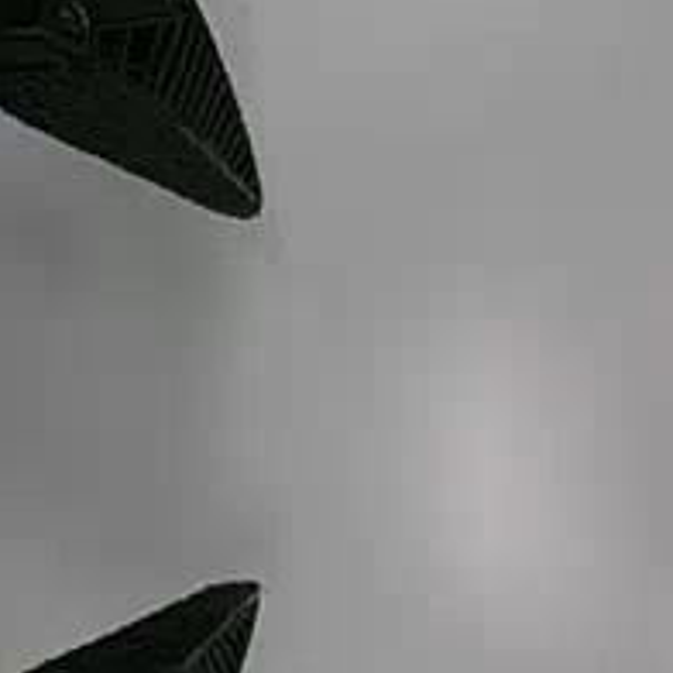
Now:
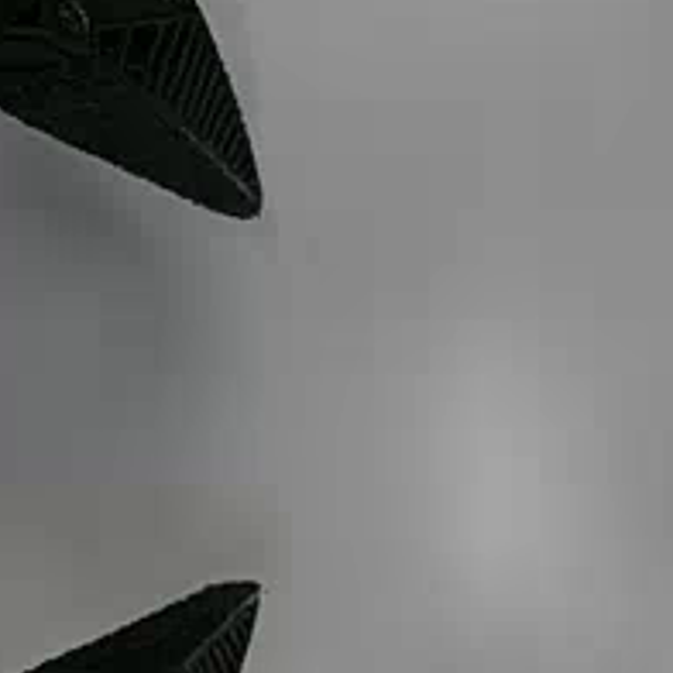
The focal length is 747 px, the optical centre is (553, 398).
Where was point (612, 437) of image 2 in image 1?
[585, 411]
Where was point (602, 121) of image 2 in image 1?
[567, 91]
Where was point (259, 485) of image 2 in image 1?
[223, 449]
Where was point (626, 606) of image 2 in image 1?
[604, 582]
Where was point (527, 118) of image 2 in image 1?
[490, 86]
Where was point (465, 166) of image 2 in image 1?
[427, 132]
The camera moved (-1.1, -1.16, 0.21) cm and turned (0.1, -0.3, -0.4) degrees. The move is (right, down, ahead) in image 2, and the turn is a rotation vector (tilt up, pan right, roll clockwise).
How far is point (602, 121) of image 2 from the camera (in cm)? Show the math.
Same point in image 1: (567, 91)
Lens distortion: small
Without the rotation = (567, 91) rotated by (-0.1, 0.3, 0.4) degrees = (573, 93)
Parallax in x = 573 − 602 = -29 px
Pixels from centre = 573 − 553 = 20 px
Depth = (focal length × move right − pixels from centre × move ahead) / parallax = (747 × (-1.1) − 20 × 0.21) / (-29) = (-821.7 − 4.2) / (-29) = -825.9 / (-29) = 28.5 cm
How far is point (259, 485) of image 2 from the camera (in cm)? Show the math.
Same point in image 1: (223, 449)
Lens distortion: small
Without the rotation = (223, 449) rotated by (-0.1, 0.3, 0.4) degrees = (227, 448)
Parallax in y = 448 − 485 = -37 px
Pixels from centre = 448 − 398 = 50 px
Depth = (focal length × move down − pixels from centre × move ahead) / parallax = (747 × (-1.16) − 50 × 0.21) / (-37) = (-866.52 − 10.5) / (-37) = -877.02 / (-37) = 23.7 cm
